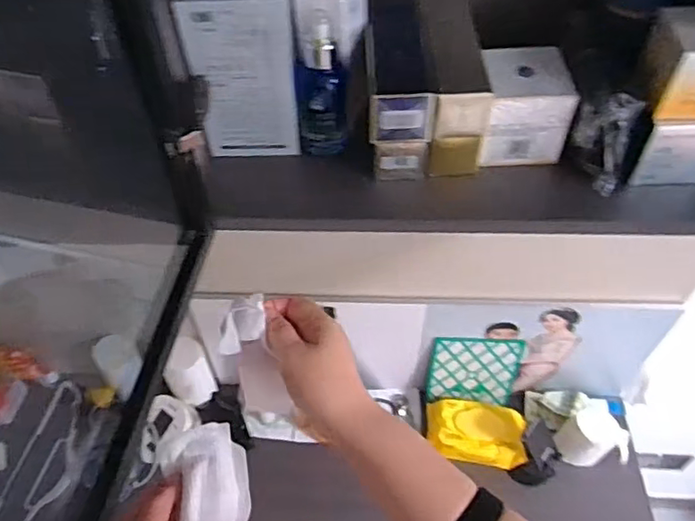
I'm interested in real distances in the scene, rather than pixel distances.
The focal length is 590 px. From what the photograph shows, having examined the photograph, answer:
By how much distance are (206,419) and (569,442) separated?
75.4cm

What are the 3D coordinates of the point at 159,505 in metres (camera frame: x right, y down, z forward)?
(-0.153, 0.198, 0.461)

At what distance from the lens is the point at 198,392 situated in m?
1.285

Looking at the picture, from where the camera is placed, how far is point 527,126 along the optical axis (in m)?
0.558

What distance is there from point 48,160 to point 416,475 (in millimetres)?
698

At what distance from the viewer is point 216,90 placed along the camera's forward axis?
552mm

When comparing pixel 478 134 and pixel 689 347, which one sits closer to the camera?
pixel 478 134

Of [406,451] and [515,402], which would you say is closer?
[406,451]

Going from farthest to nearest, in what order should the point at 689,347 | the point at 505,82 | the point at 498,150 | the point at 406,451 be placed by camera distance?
1. the point at 689,347
2. the point at 498,150
3. the point at 505,82
4. the point at 406,451

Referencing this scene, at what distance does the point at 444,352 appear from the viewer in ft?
3.937

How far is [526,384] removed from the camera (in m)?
1.329

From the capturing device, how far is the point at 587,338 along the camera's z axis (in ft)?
4.221

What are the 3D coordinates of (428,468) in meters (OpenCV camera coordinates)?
(0.056, 0.149, 0.421)

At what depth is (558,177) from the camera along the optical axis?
602mm

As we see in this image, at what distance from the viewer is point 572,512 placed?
1177 millimetres

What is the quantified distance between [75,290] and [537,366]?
105.6cm

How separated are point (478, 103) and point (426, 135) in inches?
2.07

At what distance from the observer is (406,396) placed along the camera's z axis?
4.376 feet

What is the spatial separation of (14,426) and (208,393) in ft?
1.481

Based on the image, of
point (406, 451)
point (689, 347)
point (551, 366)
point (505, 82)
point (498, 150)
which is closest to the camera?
point (406, 451)

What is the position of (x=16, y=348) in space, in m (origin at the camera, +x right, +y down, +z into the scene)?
(-0.762, 0.204, 1.302)

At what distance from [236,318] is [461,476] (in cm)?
20.5

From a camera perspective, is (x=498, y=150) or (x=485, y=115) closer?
(x=485, y=115)
